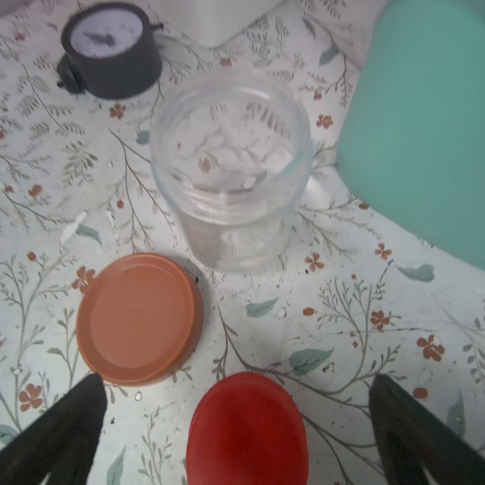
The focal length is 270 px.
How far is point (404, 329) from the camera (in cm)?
19.2
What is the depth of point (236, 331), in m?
0.20
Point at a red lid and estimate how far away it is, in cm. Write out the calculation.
Pixel: (248, 437)
Opposite edges: (189, 428), (305, 428)
Size in pixels = 305 - 189 = 116 px
True size ≈ 6.3 cm
Distance from the camera = focal length * true size / size in pixels = 270 * 6.3 / 116 = 14.7 cm
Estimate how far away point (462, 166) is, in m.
0.15
